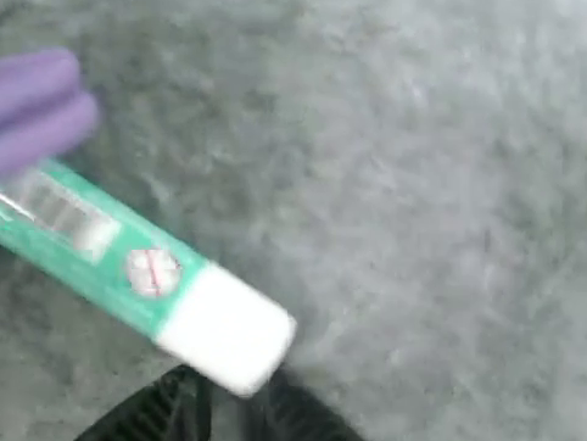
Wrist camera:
will need to grip the white cap, how wide is it

0.9 inches.

